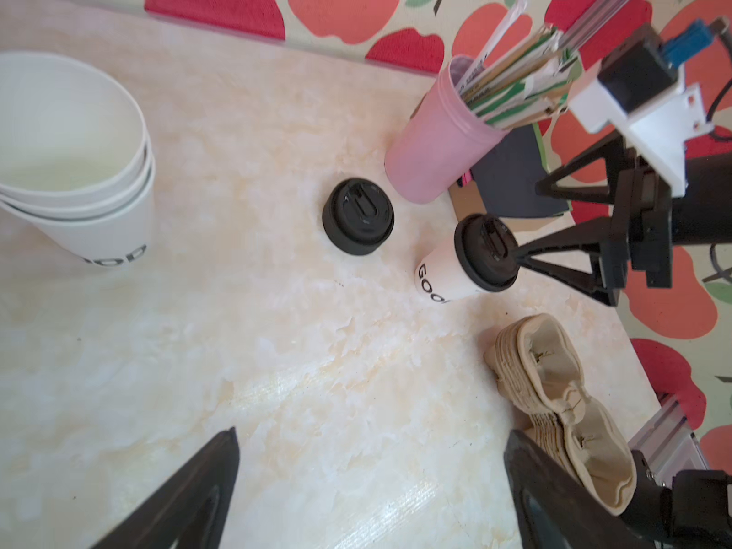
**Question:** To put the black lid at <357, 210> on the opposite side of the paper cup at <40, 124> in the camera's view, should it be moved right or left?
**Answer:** left

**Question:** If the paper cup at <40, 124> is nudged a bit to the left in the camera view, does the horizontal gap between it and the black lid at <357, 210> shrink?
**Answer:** no

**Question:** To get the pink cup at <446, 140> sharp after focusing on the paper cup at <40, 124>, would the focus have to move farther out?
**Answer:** yes

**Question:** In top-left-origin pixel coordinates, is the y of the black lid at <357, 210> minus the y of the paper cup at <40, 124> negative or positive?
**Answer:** positive

